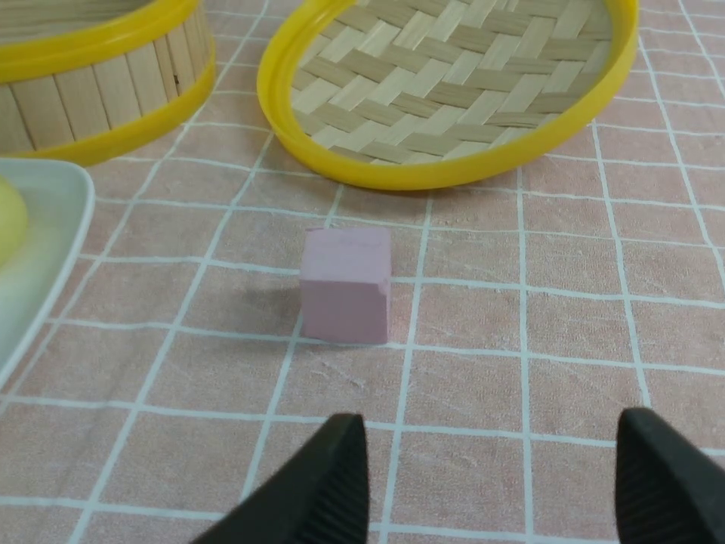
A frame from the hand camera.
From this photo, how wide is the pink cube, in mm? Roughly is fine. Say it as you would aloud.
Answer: Thirty-five millimetres.
